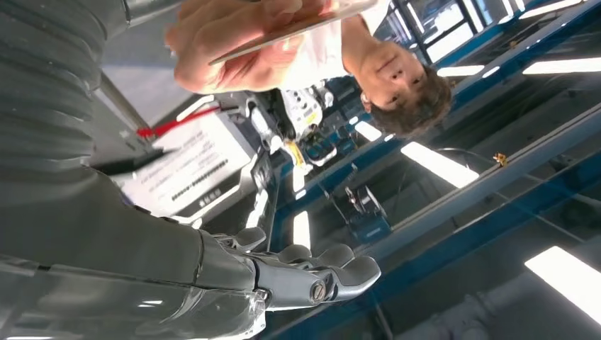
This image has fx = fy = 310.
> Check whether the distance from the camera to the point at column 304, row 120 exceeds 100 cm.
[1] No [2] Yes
2
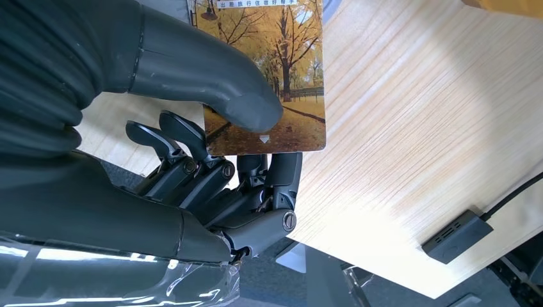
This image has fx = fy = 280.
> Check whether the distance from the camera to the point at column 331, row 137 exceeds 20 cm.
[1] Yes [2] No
1
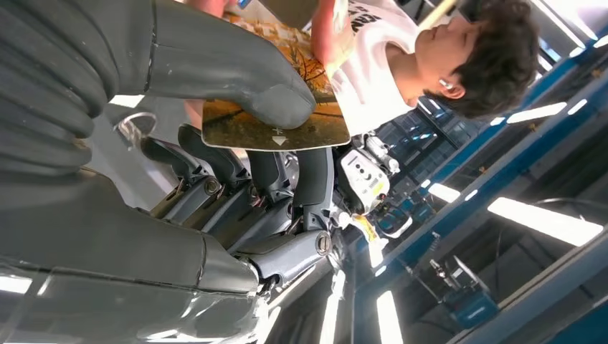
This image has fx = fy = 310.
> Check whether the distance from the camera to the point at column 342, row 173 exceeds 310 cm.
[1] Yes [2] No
2
